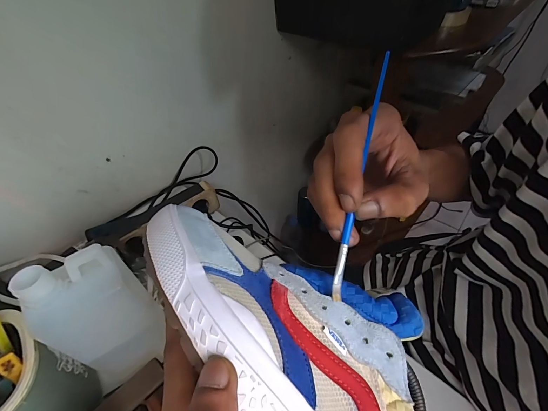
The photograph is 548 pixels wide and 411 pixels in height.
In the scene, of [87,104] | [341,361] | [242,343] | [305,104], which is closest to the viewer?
[242,343]

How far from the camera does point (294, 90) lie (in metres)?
0.85

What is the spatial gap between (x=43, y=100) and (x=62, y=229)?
0.747 ft

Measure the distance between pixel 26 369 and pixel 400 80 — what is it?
1019mm

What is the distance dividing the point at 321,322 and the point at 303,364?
0.095 ft

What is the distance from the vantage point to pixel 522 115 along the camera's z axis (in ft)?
0.96

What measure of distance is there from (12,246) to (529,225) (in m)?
0.70

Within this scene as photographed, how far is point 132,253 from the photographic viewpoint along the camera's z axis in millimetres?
504

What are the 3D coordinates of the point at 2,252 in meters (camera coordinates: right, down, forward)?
(-0.443, 0.076, 0.458)

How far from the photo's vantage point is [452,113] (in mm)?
1158

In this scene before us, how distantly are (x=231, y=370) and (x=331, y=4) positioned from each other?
0.68 m

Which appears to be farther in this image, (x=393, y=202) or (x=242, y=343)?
(x=393, y=202)

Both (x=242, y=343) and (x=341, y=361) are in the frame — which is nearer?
(x=242, y=343)

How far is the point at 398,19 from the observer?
670 mm

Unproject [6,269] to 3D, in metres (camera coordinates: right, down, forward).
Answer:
(-0.443, 0.106, 0.465)

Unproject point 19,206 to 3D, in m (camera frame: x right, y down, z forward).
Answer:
(-0.407, 0.001, 0.450)

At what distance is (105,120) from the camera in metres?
0.51

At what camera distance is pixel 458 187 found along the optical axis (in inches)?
14.02

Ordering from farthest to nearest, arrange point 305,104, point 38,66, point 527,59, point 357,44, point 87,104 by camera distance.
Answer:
1. point 527,59
2. point 305,104
3. point 357,44
4. point 87,104
5. point 38,66

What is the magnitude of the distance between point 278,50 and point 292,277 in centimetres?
69.0

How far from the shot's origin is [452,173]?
0.33 m

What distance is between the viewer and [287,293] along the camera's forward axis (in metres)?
0.18

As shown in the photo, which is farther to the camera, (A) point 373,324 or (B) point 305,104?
(B) point 305,104
